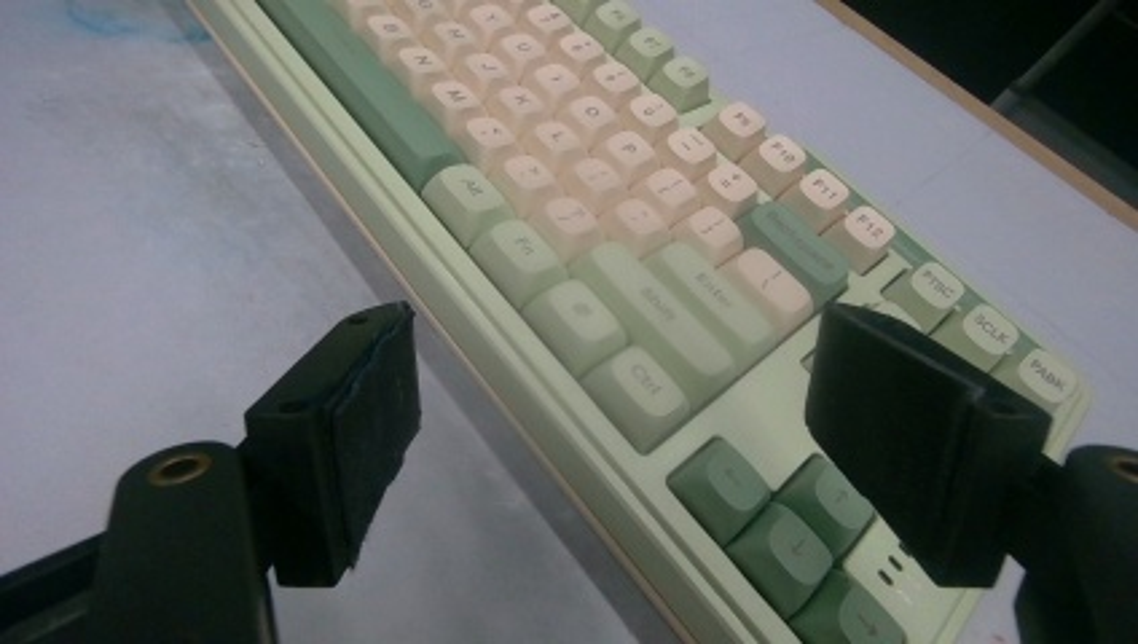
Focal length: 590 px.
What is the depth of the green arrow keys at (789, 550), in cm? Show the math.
Actual size ≈ 1.6 cm
Edge pixels: (757, 583), (810, 530)
Size in pixels = √((810 - 757)² + (583 - 530)²) = 75 px
Depth = focal length × actual size / size in pixels = 590 × 1.6 / 75 = 12.6 cm
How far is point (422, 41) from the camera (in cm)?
19.9
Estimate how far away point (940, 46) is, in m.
1.411
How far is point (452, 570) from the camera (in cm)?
12.9
